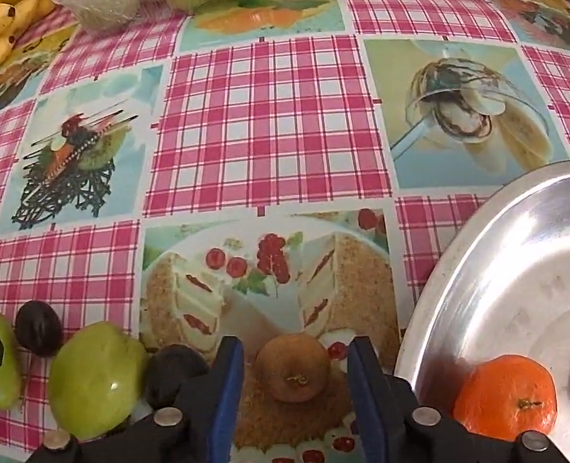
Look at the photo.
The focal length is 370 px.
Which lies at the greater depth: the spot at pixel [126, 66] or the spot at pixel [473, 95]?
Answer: the spot at pixel [126, 66]
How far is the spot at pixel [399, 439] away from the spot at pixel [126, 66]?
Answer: about 26.6 cm
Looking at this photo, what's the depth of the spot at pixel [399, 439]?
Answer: about 7.1 cm
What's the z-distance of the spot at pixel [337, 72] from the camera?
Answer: about 20.2 cm
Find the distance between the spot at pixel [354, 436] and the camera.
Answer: about 12.5 cm
